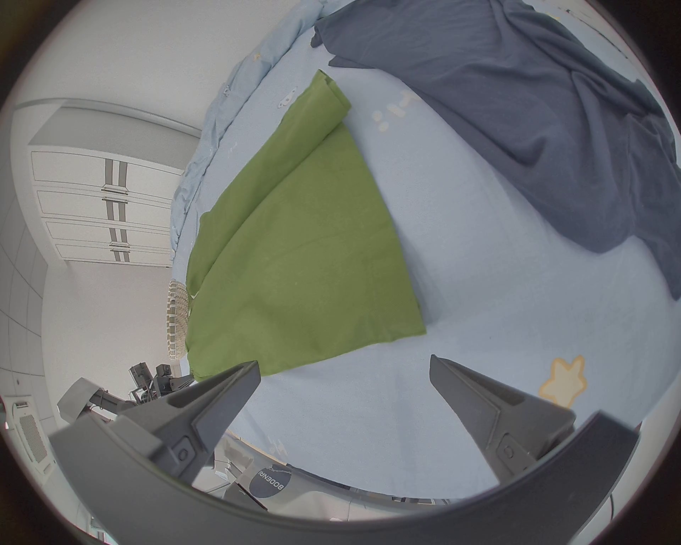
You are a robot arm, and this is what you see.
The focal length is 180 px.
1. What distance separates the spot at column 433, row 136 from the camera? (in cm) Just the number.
10.9
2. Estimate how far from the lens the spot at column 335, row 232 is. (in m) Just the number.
0.149
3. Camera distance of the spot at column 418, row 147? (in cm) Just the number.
11.6
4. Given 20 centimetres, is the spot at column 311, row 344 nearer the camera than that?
yes
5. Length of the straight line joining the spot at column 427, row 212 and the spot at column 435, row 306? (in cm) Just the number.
6.2
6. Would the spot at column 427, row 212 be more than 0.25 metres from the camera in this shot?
no
